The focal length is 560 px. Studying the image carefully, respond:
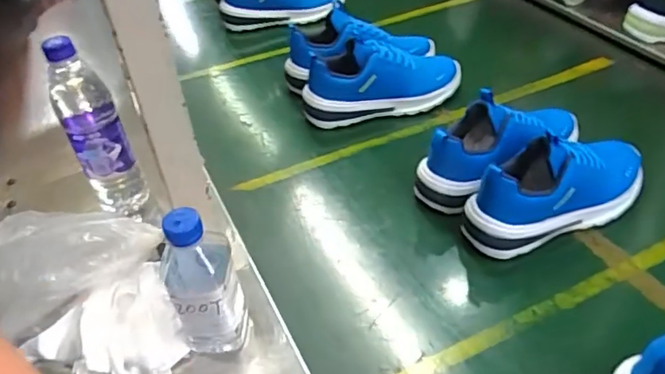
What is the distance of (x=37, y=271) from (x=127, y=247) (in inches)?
3.54

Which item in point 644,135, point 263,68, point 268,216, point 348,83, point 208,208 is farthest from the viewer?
point 263,68

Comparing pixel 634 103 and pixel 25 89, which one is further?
pixel 25 89

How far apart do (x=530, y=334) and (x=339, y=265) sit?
0.22m

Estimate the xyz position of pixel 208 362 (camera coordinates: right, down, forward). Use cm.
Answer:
(-12.1, 17.1, 54.1)

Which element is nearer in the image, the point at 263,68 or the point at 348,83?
the point at 348,83

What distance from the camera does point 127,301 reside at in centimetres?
56.7

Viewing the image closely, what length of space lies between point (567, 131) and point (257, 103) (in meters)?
0.55

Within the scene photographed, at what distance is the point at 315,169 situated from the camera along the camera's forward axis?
78.9 cm

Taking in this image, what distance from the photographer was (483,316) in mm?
598

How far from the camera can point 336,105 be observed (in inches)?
32.71

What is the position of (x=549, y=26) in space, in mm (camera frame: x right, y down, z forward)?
(440, -325, 1130)

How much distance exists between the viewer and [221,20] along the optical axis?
1.12 m

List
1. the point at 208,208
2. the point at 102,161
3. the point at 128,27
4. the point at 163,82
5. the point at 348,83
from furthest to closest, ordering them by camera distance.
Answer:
the point at 348,83 → the point at 102,161 → the point at 208,208 → the point at 163,82 → the point at 128,27

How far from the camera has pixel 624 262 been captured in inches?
24.97

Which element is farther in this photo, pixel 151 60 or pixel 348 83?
pixel 348 83

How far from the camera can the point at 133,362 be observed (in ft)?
1.71

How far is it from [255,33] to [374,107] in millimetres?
390

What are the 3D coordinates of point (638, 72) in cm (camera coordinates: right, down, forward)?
(53.1, -19.8, 96.6)

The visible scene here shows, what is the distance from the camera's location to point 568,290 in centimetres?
61.0

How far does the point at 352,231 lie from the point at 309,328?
148 millimetres

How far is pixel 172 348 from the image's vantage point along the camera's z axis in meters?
0.53

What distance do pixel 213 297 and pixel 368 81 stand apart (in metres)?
0.45
